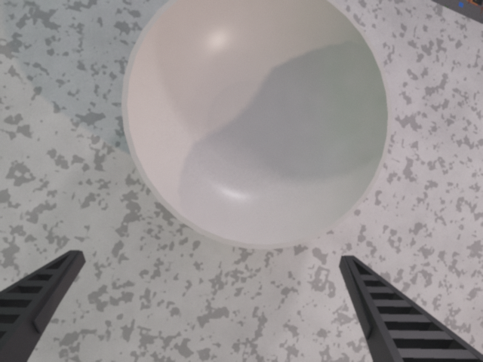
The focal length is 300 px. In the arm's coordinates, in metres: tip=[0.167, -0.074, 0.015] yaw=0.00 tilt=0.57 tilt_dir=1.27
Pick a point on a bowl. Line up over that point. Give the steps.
Bowl: at (256, 117)
Spot straight below the gripper: (202, 233)
Gap right in the image ≈ 0.041 m
Gap up in the image ≈ 0.079 m
Image right, in the arm's axes = (cos(yaw), sin(yaw)) = (cos(0.00), sin(0.00)) = (1.000, 0.000)
Image up, in the arm's axes = (-sin(yaw), cos(yaw)) = (0.000, 1.000)
Move = gap right × image right + gap up × image up = 0.041 × (1.000, 0.000) + 0.079 × (0.000, 1.000) = (0.041, 0.079) m
Target = tip + move = (0.167, -0.074) + (0.041, 0.079) = (0.208, 0.005) m
Distance to move = √(0.041² + 0.079²) = 0.089 m
Already lined up (within 0.02 m)? 0.089 ≥ 0.02, so no
